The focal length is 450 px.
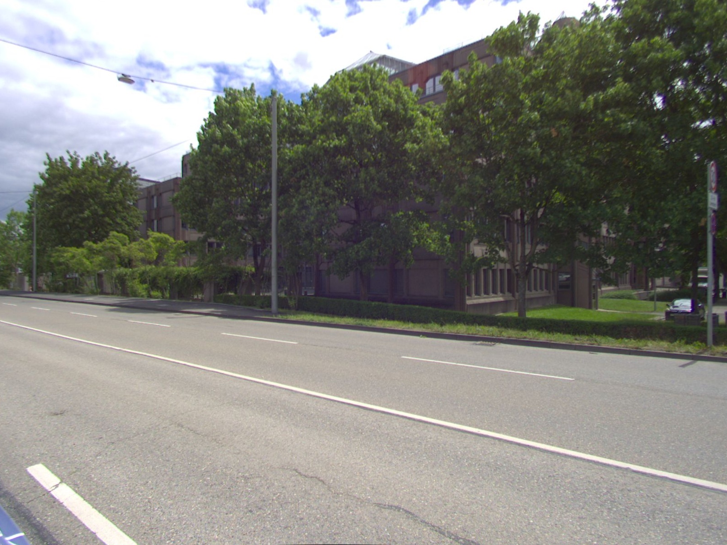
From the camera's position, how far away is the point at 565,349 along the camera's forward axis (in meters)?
10.0

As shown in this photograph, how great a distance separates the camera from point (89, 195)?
4679 cm

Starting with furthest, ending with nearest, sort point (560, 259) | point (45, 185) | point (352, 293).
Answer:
point (45, 185) > point (352, 293) > point (560, 259)

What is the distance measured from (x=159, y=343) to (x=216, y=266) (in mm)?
16507

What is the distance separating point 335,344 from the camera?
10.4m

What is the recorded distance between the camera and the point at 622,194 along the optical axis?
15100 mm

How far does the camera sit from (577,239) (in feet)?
61.1

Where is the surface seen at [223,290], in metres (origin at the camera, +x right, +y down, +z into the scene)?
(-9.39, 1.19, 29.96)

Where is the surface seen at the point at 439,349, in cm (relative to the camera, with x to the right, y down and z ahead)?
(164, 162, 995)

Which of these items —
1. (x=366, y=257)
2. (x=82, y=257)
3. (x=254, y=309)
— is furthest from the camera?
(x=82, y=257)

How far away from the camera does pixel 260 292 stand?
2940cm

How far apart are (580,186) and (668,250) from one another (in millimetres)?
3288

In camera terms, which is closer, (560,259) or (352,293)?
(560,259)

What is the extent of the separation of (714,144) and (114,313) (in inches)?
956

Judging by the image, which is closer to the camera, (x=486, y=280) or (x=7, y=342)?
(x=7, y=342)

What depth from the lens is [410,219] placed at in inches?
851

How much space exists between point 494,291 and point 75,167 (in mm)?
42093

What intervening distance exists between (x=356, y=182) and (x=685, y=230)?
12.2 m

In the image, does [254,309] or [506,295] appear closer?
[254,309]

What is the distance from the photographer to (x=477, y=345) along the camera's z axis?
10599 millimetres

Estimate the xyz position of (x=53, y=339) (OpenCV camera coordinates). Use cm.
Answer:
(-775, 164, 1092)

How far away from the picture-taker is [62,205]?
42928mm

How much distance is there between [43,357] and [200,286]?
74.7ft
